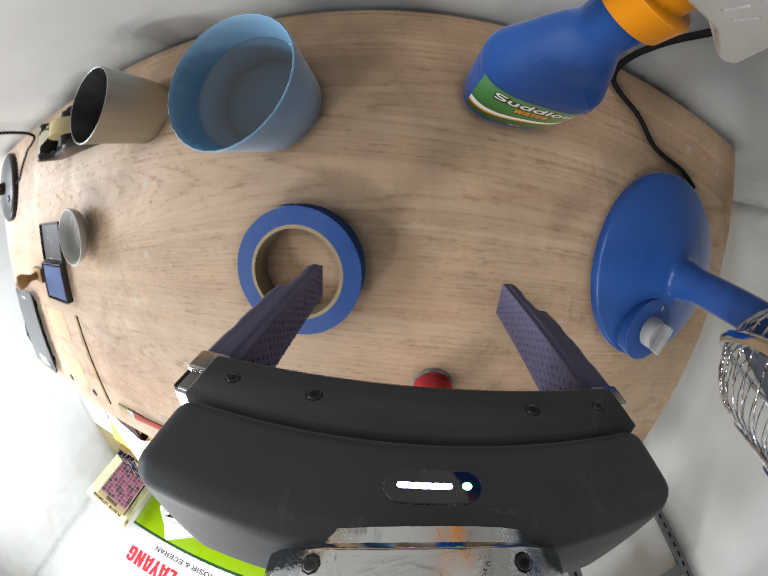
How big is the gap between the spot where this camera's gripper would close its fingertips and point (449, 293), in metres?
0.062

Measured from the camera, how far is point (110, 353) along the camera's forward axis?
334 millimetres

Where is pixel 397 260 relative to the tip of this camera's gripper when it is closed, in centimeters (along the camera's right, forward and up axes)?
(-0.9, 4.3, 2.5)

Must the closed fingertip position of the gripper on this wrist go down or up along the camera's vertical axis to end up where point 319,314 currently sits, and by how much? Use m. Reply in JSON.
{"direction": "down", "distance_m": 0.021}

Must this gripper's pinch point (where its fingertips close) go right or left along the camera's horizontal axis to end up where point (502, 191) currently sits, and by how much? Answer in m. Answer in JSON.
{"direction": "right", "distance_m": 0.079}

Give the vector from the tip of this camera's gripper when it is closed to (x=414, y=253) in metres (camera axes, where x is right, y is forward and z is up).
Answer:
(0.006, 0.040, 0.030)

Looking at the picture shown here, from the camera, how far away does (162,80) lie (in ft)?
0.653

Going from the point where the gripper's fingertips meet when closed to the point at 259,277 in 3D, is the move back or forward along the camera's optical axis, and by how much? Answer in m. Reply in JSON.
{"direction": "forward", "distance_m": 0.038}

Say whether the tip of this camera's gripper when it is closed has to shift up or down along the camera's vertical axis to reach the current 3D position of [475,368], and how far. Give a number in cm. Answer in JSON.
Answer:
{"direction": "down", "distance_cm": 8.1}

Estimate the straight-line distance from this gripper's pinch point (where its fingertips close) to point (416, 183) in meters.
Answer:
0.089

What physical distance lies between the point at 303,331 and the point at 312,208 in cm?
10.7

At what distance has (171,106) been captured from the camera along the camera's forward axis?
0.139 meters

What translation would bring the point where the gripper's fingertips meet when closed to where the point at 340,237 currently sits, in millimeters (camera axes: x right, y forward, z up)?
(-53, 15, 40)

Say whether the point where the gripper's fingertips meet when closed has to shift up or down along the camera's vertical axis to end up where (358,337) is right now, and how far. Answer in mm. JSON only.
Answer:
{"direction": "down", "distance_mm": 46}

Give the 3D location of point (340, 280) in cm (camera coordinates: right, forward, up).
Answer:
(-3.5, 23.4, 0.6)

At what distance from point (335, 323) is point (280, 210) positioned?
104mm

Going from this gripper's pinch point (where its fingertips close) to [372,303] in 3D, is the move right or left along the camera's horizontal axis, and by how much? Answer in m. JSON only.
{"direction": "left", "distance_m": 0.030}

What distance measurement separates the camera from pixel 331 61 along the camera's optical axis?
0.196m

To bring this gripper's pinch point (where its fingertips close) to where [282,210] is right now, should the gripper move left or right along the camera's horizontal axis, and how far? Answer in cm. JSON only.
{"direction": "left", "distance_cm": 10.0}

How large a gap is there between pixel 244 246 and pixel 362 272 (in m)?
0.104
